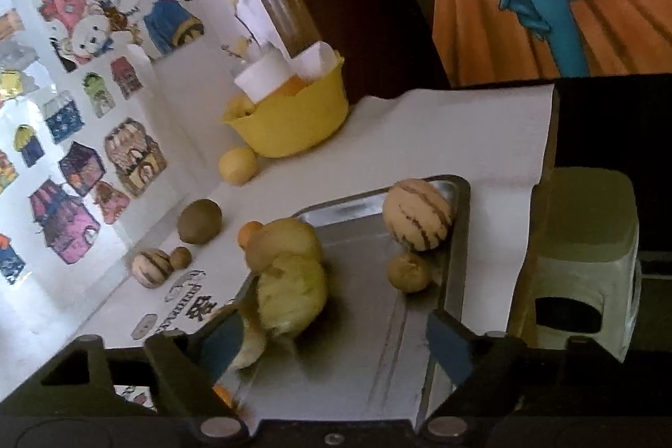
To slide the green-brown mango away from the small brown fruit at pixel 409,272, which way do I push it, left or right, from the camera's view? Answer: Left
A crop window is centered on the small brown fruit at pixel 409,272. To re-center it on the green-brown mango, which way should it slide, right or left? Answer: Left
